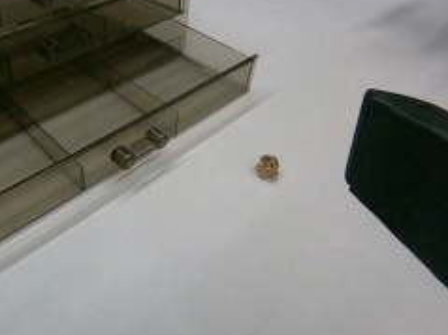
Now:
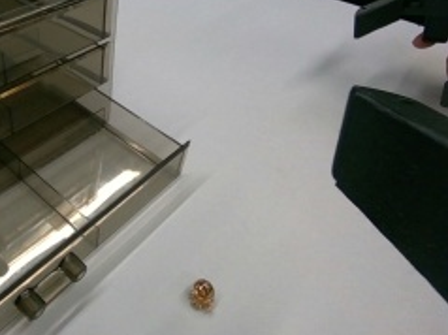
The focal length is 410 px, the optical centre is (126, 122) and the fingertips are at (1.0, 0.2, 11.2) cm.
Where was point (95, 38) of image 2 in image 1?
out of view
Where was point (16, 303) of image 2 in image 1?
[111, 157]
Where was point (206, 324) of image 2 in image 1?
[271, 189]
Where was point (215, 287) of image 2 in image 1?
[280, 163]
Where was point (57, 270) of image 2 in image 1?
[144, 138]
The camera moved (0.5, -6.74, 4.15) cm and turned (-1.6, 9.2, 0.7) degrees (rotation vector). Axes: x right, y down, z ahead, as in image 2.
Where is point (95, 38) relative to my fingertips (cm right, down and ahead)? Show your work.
Same point in image 1: out of view, so can't triangulate
Depth by eye ≈ 24.7 cm
Right of the camera = (x - centre x) * depth / focal length = (95 - 126) * 24.7 / 410 = -1.9 cm
Down from the camera = (y - centre y) * depth / focal length = (38 - 122) * 24.7 / 410 = -5.1 cm
Offset = (right, down, depth) - fingertips = (-1.9, -5.1, 24.7) - (1.0, 0.2, 11.2) = (-2.9, -5.3, 13.5) cm
Would closing now pinch that exact spot? no
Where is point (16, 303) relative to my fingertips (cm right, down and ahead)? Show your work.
Same point in image 1: (111, 157)
Lens distortion: small
With the camera's turn undone = (111, 157) rotated by (1.6, -9.2, -0.7) degrees = (45, 147)
Shift in y = 147 - 303 = -156 px
Pixels from centre = 147 - 122 = 25 px
Depth = (focal length * move down - pixels from centre * move ahead) / shift = (410 * (-6.74) - 25 * 4.15) / (-156) = (-2763.4 - 103.75) / (-156) = -2867.15 / (-156) = 18.4 cm
Right of the camera ≈ -5.0 cm
Down from the camera ≈ 8.2 cm
Offset = (right, down, depth) - fingertips = (-5.0, 8.2, 18.4) - (1.0, 0.2, 11.2) = (-6.0, 8.0, 7.2) cm
Would closing now pinch that exact spot? no
